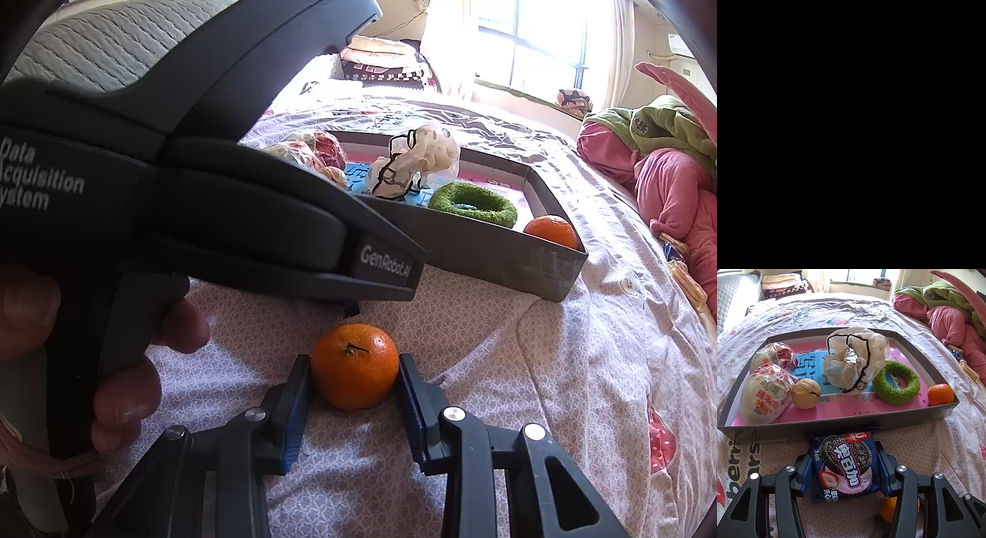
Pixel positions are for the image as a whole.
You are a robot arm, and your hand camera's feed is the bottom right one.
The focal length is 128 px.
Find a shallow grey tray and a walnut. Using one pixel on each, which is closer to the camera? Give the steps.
Shallow grey tray: at (828, 423), depth ~ 10.1 cm
Walnut: at (806, 393), depth ~ 12.1 cm
Comparison: 10.1 < 12.1
Answer: shallow grey tray
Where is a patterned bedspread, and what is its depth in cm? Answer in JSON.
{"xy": [922, 449], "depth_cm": 12.5}
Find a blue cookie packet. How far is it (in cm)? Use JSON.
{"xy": [846, 465], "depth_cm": 9.0}
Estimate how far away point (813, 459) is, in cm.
9.0
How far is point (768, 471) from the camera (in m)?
0.097
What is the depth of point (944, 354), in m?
0.286
